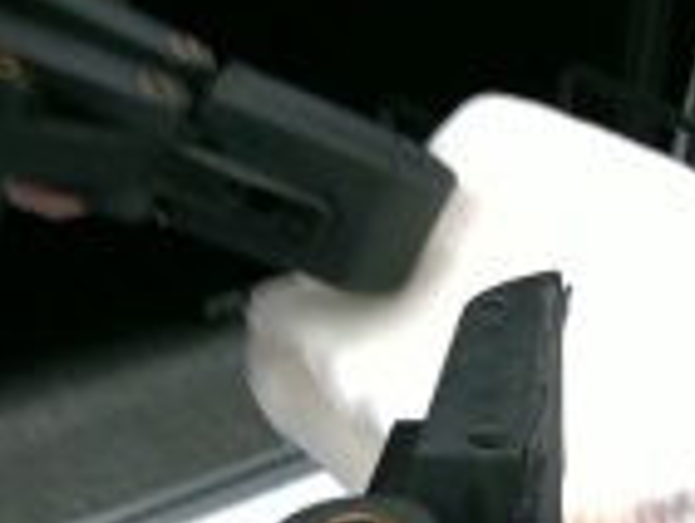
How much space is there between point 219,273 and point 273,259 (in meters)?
1.51

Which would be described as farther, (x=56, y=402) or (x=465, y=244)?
(x=56, y=402)

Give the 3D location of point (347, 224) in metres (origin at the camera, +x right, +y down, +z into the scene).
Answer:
(0.001, -0.006, 0.172)

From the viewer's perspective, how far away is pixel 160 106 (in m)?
0.16

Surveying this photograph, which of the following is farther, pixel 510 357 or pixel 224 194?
pixel 224 194

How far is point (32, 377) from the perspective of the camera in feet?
5.57

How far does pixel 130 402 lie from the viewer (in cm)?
164.6

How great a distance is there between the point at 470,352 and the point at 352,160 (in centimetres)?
7.9

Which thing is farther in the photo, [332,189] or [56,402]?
[56,402]

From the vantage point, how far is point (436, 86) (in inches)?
61.32

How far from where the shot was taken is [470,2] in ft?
4.96

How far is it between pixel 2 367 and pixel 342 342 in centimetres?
149.6

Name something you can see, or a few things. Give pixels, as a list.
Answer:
- cloth (682, 416)

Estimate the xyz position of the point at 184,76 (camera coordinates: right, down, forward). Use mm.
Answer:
(-23, -28, 175)

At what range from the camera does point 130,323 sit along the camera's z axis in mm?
1652

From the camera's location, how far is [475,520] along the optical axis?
0.07m

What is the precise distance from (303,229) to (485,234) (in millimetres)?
35

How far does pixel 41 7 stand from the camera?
0.18 meters
